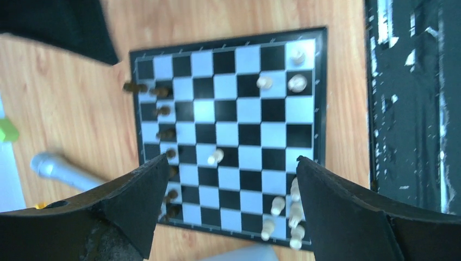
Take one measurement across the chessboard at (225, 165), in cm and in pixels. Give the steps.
Physical span ≈ 27.6 cm
Endpoints: (225, 39), (225, 235)
Apparent span = 235 - 39 = 196 px
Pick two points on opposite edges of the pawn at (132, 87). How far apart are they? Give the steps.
Physical span ≈ 3.3 cm
Endpoints: (123, 86), (146, 89)
Apparent span = √((146 - 123)² + (89 - 86)²) = 23 px
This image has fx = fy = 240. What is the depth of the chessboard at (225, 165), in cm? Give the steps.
Distance = focal length × physical span / apparent span = 240 × 27.6 / 196 = 33.8 cm
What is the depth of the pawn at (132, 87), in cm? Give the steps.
Distance = focal length × physical span / apparent span = 240 × 3.3 / 23 = 34.4 cm
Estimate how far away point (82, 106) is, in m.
0.429
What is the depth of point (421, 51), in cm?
24.8
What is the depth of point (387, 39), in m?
0.257
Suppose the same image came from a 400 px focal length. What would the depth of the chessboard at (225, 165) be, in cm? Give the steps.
Distance = focal length × physical span / apparent span = 400 × 27.6 / 196 = 56.3 cm
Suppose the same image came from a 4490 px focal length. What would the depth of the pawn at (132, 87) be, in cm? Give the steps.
Distance = focal length × physical span / apparent span = 4490 × 3.3 / 23 = 644.2 cm
